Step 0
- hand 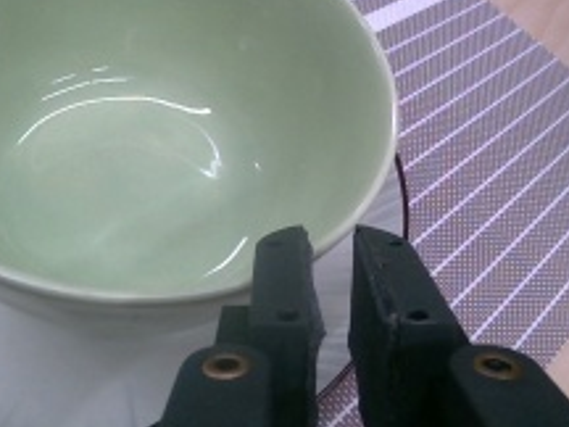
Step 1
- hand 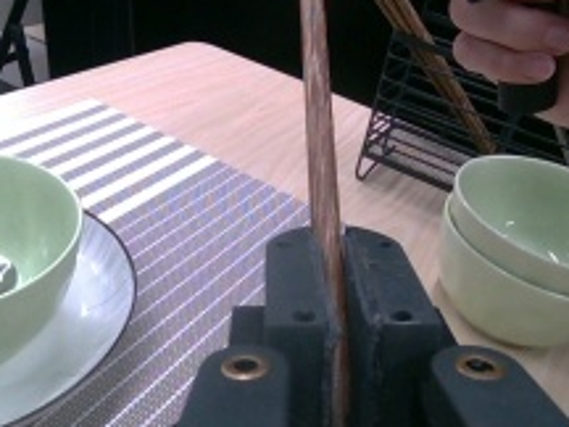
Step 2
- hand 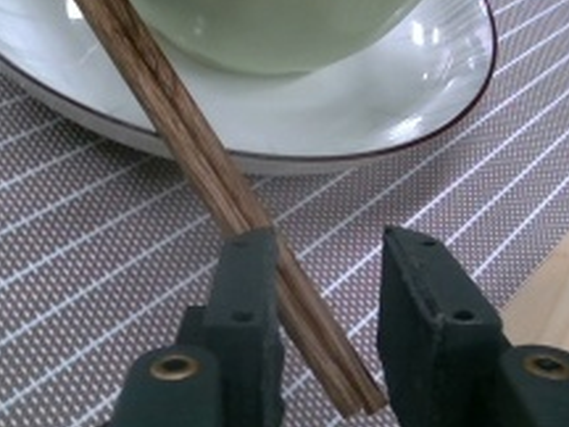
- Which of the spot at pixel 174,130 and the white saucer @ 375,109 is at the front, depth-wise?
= spot at pixel 174,130
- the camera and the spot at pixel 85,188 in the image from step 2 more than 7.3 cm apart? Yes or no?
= yes
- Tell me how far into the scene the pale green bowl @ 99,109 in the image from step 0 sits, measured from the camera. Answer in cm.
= 18.7
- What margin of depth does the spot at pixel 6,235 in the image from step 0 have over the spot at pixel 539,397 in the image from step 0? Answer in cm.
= 10.0
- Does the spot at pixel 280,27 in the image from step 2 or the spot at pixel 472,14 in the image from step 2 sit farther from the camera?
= spot at pixel 472,14 in the image from step 2
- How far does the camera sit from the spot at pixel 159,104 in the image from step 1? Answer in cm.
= 54.8
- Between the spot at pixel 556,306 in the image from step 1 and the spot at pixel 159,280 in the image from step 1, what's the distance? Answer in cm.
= 22.8
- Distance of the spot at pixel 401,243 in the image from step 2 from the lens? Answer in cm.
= 9.6
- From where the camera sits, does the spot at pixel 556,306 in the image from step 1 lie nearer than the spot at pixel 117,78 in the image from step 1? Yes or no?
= yes
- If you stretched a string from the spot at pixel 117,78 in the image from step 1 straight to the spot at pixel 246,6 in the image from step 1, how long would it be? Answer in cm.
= 89.0
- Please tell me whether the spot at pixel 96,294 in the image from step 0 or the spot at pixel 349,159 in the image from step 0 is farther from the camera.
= spot at pixel 349,159 in the image from step 0
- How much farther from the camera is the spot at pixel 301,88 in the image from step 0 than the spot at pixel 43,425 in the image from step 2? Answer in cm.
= 5.3
